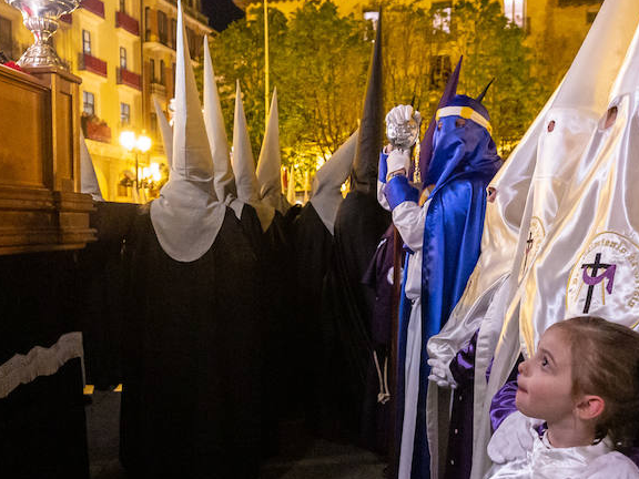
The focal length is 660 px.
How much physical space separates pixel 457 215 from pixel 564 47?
25.8 meters

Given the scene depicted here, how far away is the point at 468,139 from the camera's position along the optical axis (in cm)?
366

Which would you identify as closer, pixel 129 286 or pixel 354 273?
pixel 129 286

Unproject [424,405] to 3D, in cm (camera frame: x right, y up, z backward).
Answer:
(56, -91, -359)

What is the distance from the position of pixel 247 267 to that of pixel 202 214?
454mm

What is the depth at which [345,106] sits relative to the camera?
763 inches

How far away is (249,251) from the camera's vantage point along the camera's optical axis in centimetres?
434

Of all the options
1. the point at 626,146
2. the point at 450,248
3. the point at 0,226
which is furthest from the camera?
the point at 450,248

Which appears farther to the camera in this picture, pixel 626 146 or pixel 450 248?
pixel 450 248

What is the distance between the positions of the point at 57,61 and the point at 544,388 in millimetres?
2628

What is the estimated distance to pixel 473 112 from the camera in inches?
152

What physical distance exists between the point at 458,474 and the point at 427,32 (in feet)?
63.3

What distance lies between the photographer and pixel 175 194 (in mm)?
4164

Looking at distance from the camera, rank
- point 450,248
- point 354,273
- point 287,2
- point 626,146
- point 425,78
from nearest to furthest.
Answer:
point 626,146, point 450,248, point 354,273, point 425,78, point 287,2

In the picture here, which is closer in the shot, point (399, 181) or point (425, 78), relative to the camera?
point (399, 181)

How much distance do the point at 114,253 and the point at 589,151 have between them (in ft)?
14.0

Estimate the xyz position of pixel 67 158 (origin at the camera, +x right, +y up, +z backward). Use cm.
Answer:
(-123, 39, -320)

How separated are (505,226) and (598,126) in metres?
0.91

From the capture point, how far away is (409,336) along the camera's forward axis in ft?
12.4

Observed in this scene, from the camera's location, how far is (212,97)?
4534mm

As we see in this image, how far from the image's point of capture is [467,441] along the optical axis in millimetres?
2939

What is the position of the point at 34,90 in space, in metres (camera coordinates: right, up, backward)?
(-1.30, 0.68, -3.02)

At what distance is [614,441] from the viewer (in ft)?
5.28
